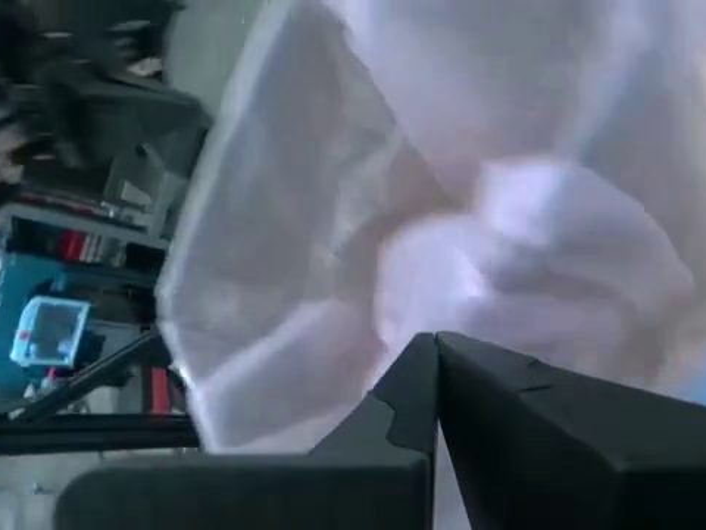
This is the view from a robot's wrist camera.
**Question:** How far are pixel (44,136) and pixel (56,304) from each other?
(1) 267.6 inches
(2) 86.3 inches
(3) 183.5 inches
(4) 125.9 inches
**Answer:** 2

**Question:** Which one is less deep in the scene, pixel (56,304) or pixel (44,136)?
(1) pixel (44,136)
(2) pixel (56,304)
**Answer:** 1

**Question:** distance pixel (77,308) and pixel (80,112)
(1) 343.8 inches
(2) 86.7 inches
(3) 172.6 inches
(4) 684.9 inches
**Answer:** 2

**Question:** Say how far pixel (414,429) is from pixel (147,103).
(1) 11.1 inches
(2) 4.1 inches
(3) 6.7 inches
**Answer:** 1

**Question:** Answer this for the image: pixel (80,112) closer to the camera than pixel (77,308)?
(1) No
(2) Yes
**Answer:** 2

